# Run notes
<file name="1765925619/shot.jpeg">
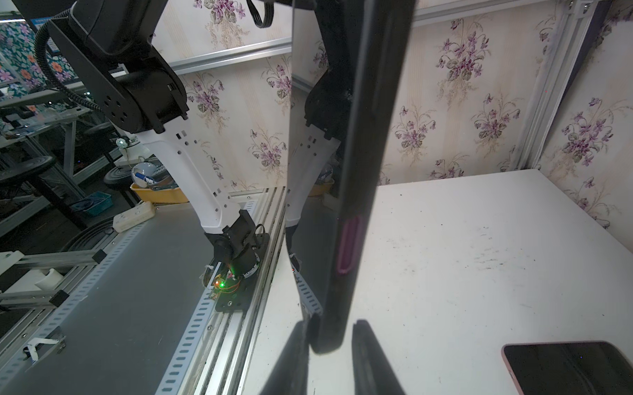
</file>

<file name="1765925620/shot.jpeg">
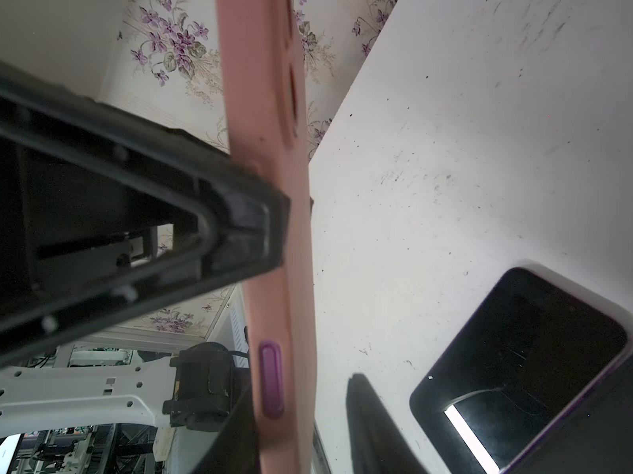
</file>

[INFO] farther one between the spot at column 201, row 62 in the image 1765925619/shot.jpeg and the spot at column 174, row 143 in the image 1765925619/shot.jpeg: the spot at column 201, row 62 in the image 1765925619/shot.jpeg
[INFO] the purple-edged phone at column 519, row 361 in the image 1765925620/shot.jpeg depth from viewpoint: 19 centimetres
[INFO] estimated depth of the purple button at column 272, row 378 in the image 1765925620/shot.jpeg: 7 centimetres
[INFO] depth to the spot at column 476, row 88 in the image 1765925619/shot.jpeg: 59 centimetres
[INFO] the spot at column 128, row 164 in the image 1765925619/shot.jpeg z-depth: 118 centimetres
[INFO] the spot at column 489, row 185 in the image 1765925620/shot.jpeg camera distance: 25 centimetres
